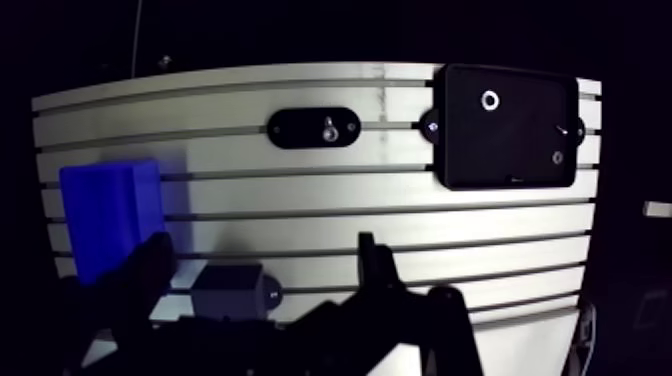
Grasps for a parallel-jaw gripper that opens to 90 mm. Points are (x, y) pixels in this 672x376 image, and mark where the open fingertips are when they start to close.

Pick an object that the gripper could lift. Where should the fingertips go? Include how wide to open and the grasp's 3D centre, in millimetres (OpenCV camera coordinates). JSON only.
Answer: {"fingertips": [[510, 194], [512, 166]], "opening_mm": 36, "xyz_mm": [228, -22, 450]}

